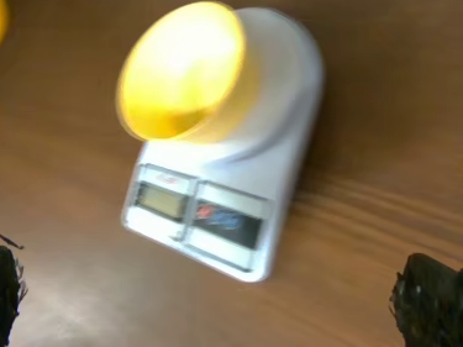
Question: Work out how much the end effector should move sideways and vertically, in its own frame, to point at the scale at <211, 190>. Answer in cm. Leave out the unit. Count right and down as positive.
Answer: -0.2, 11.6

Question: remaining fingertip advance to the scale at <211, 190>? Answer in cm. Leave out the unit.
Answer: 20.6

